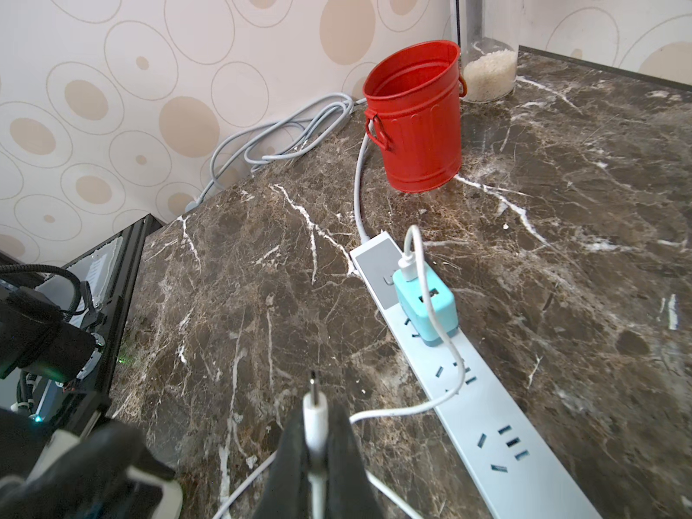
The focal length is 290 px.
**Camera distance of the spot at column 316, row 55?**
About 525 mm.

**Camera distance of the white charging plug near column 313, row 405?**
About 81 mm.

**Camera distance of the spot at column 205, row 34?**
About 447 mm.

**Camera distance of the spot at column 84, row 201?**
About 526 mm.

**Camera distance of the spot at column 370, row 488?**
About 64 mm.

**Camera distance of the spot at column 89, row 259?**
About 553 mm.

